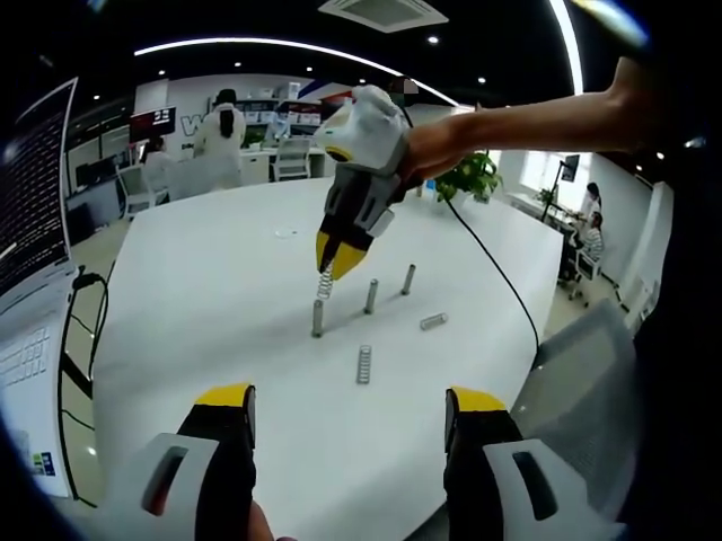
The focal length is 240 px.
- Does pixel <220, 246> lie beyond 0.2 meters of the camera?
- Yes
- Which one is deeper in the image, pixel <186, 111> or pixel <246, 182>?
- pixel <186, 111>
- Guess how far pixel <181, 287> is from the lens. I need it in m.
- Roughly 0.35 meters.
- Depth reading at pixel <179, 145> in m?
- Roughly 3.48 meters.
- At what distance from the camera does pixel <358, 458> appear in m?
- Roughly 0.19 meters from the viewpoint.
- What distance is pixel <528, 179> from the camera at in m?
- I'd estimate 4.08 meters.
